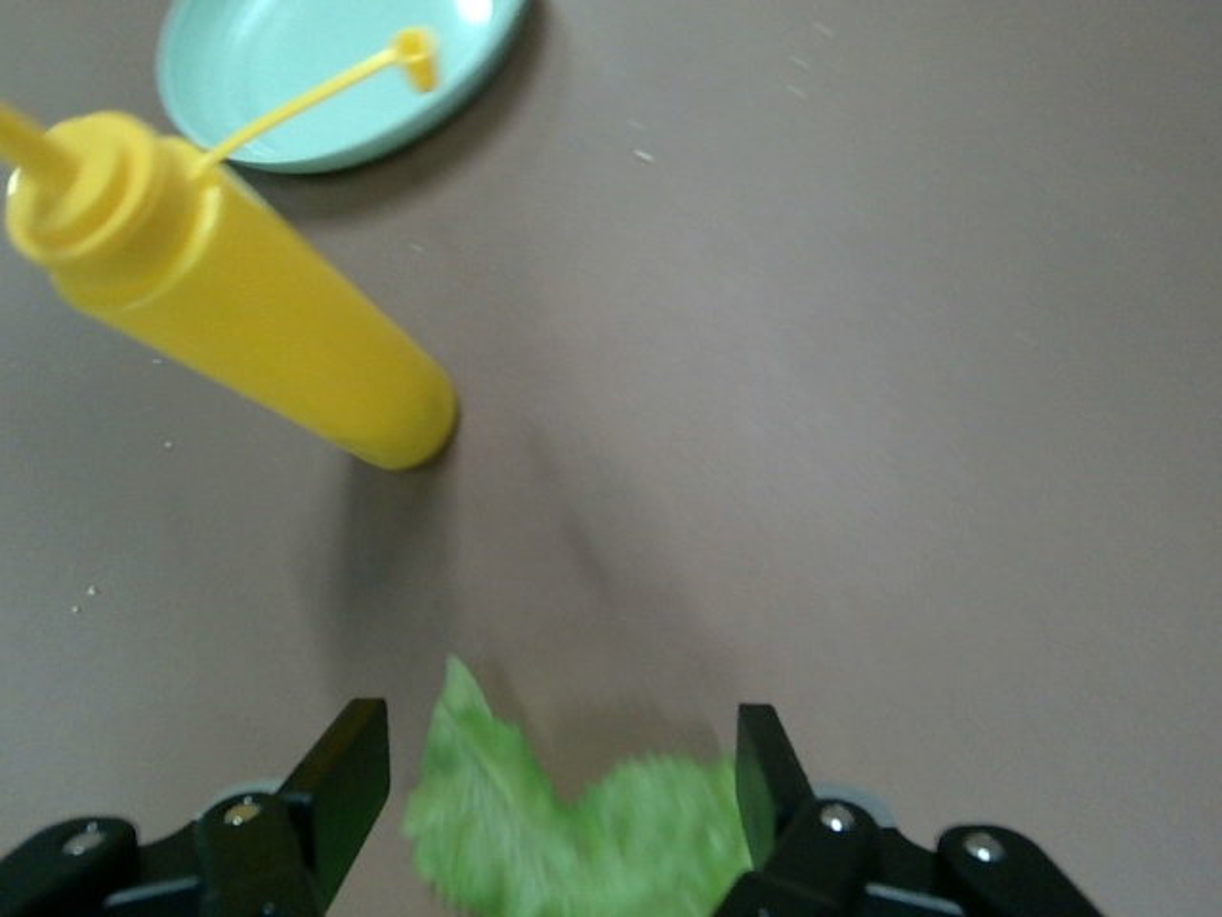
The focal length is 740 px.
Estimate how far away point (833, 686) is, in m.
0.23
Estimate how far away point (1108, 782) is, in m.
0.20
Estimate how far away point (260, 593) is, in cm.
28.8
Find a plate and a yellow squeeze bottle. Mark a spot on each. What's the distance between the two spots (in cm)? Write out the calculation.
Plate: pixel (235, 58), depth ≈ 39.1 cm
Yellow squeeze bottle: pixel (149, 237), depth ≈ 15.9 cm
Gap across the image ≈ 19.6 cm
Depth gap = 39.1 − 15.9 = 23.2 cm
Straight-line distance = √(gap across the image² + depth gap²) = √(19.6² + 23.2²) = 30.4 cm
